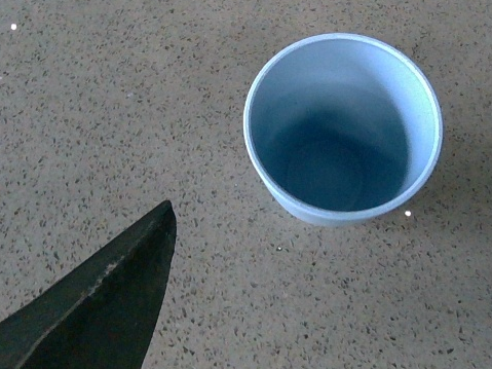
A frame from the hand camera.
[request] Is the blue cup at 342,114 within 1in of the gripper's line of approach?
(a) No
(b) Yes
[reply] (a) No
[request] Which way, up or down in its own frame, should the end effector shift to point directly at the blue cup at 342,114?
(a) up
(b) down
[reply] (b) down
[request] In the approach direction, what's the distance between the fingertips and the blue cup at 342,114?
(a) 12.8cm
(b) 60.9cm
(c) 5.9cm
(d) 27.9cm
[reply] (a) 12.8cm
